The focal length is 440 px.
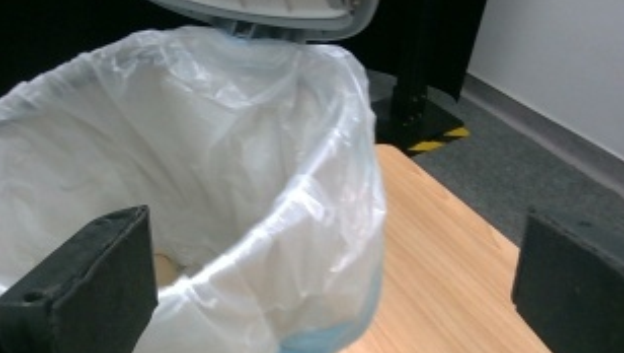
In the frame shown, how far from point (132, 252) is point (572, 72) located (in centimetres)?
162.0

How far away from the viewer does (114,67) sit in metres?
0.288

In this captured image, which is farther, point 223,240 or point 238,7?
point 223,240

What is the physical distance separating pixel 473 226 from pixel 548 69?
1233 millimetres

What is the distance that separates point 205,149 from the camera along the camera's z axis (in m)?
0.317

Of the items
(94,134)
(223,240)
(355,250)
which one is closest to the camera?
(355,250)

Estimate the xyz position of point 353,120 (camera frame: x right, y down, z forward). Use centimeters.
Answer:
(2.1, -2.8, 22.3)

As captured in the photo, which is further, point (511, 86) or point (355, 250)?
point (511, 86)

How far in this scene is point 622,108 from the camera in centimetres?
132.9

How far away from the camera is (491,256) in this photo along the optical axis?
0.456 metres

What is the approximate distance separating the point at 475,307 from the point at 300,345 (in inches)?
9.85

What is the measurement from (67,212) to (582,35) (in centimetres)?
150.1

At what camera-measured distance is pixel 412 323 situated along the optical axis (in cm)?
39.9

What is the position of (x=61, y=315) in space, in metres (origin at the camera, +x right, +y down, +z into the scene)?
(-0.035, 0.019, 0.059)

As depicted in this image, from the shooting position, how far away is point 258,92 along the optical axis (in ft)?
0.920

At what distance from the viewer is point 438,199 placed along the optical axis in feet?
1.711

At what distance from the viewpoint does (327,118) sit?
23.9cm

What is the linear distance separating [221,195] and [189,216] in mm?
43

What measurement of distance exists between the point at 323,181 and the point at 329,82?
0.256ft

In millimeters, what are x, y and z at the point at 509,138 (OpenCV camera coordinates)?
(697, -131, 1587)

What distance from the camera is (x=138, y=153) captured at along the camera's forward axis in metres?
0.320

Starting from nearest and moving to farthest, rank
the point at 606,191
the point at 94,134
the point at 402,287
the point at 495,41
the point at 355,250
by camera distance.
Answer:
the point at 355,250, the point at 94,134, the point at 402,287, the point at 606,191, the point at 495,41

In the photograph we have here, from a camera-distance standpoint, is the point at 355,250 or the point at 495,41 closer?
the point at 355,250
